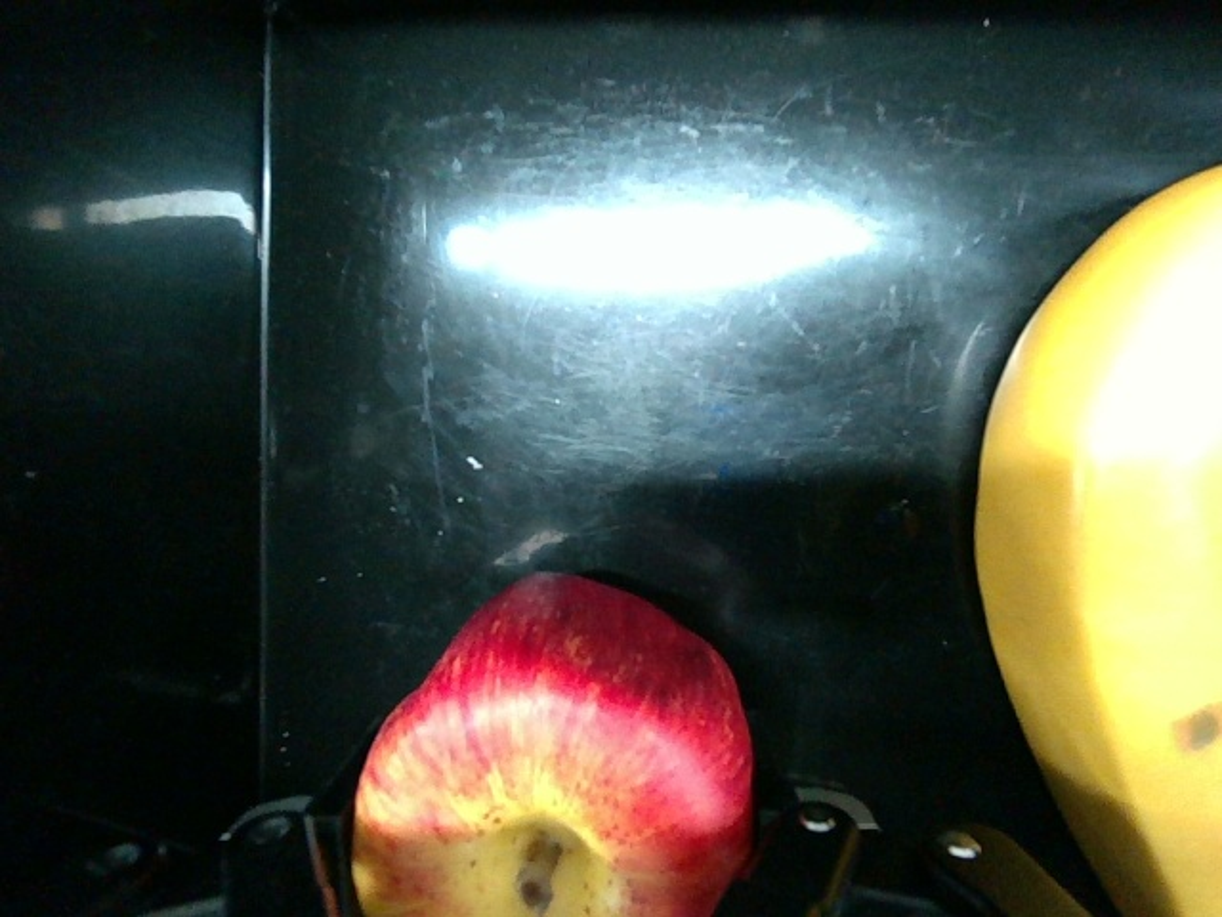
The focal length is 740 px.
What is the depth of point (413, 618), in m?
0.18
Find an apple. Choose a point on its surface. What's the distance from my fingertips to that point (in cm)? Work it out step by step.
Where the fingertips would meet: pixel (570, 746), depth ≈ 16.4 cm
Apple: pixel (554, 765), depth ≈ 10.8 cm
Ahead = object depth - fingertip depth = 10.8 - 16.4 = -5.6 cm
Right of the fingertips ≈ 0.1 cm
Down from the fingertips ≈ -1.9 cm
Distance = √(ahead² + right² + down²) = √((-5.6)² + 0.1² + (-1.9)²) = 5.9 cm
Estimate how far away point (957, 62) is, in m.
0.14
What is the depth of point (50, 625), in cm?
13.0
